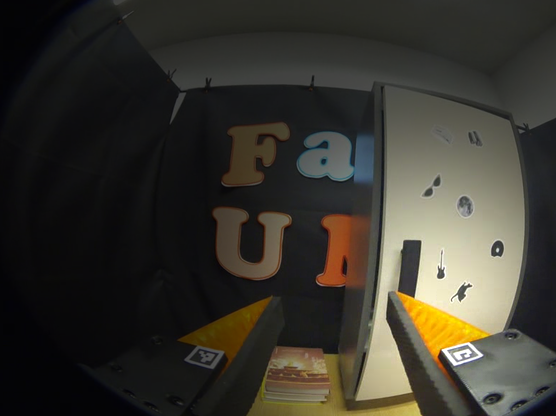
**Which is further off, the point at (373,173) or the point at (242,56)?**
The point at (242,56).

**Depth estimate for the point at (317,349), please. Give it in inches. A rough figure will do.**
Roughly 26 in.

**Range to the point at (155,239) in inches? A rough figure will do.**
Roughly 33 in.

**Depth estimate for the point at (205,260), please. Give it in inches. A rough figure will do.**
Roughly 36 in.

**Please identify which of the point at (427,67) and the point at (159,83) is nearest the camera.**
The point at (159,83).

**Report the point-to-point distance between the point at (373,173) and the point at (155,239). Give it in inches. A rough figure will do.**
Roughly 34 in.

